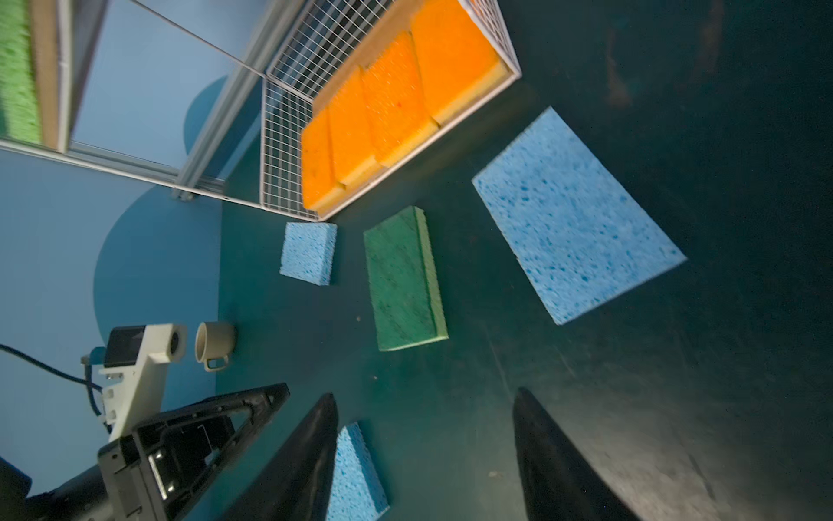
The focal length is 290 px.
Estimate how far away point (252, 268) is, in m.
0.56
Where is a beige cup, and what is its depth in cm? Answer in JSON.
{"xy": [215, 333], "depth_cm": 54.7}
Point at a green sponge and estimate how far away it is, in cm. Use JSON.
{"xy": [409, 317], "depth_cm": 26.2}
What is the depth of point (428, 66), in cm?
26.7
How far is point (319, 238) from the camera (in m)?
0.39
